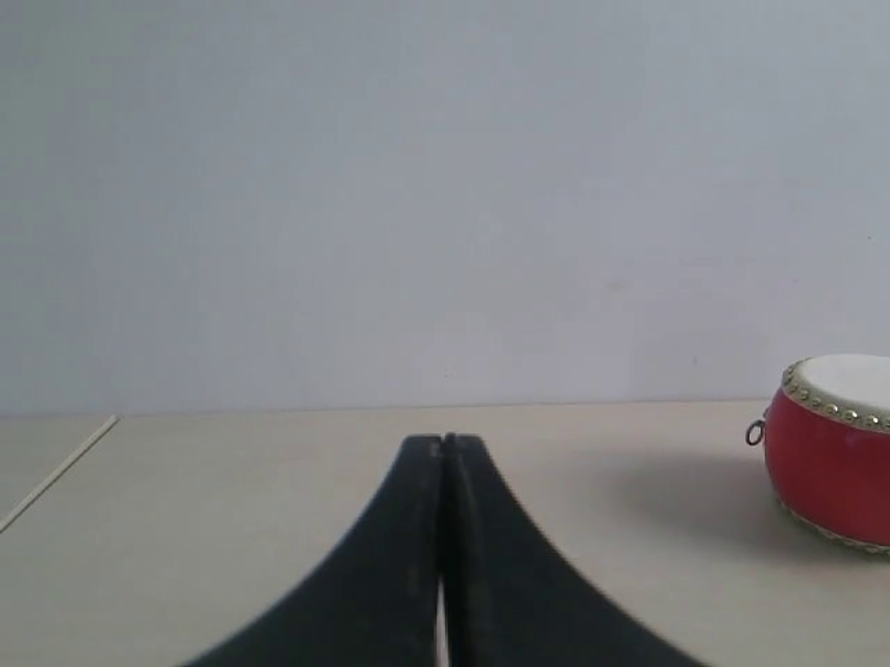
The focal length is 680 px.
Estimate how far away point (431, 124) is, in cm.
59.5
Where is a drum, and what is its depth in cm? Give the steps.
Location: (835, 445)
Opposite edges: (817, 357), (817, 528)
Size in pixels = 528 - 357 = 171 px
Actual size: about 12.0 cm
Distance = focal length * actual size / size in pixels = 680 * 12.0 / 171 = 47.7 cm
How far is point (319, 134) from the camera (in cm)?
59.8
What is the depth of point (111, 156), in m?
0.607
